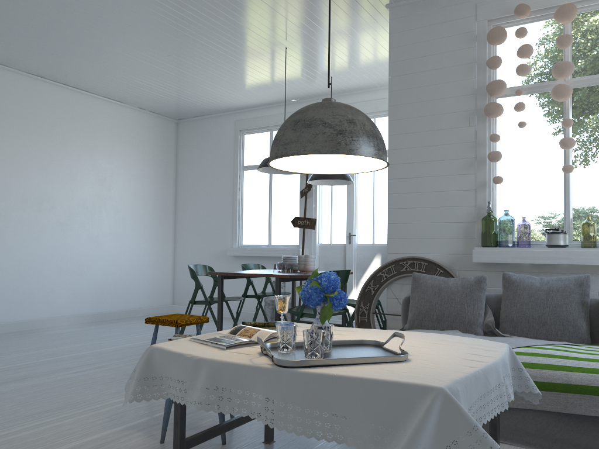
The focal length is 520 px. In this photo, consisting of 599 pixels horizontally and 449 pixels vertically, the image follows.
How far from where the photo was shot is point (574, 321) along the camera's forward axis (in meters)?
3.78

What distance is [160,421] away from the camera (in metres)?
3.50

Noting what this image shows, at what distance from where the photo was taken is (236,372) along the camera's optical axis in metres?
2.08

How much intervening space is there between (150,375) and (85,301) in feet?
21.3

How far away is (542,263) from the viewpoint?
4292 millimetres

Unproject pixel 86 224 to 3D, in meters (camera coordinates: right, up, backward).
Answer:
(-3.39, 0.15, -8.25)

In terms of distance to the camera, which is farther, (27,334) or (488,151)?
(27,334)

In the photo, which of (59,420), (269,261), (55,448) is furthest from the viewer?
(269,261)

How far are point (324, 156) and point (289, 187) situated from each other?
5842mm

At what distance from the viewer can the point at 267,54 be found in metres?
6.59

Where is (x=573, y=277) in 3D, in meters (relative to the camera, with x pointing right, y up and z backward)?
(2.08, -0.34, -3.94)

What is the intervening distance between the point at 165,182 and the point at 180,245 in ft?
3.99

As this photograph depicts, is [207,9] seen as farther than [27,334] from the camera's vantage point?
No

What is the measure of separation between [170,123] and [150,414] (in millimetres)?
7186

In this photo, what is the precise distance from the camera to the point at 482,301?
4120mm

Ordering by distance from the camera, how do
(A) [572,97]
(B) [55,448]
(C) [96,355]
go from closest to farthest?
(B) [55,448]
(A) [572,97]
(C) [96,355]

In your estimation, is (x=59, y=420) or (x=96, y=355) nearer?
(x=59, y=420)

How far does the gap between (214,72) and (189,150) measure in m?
2.74

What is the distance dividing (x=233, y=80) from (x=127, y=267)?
3.70 m

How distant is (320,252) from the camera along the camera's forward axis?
829 cm

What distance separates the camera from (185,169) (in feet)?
32.3

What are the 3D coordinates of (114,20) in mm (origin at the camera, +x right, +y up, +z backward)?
(-2021, 2342, -5681)

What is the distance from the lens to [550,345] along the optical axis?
3.51m
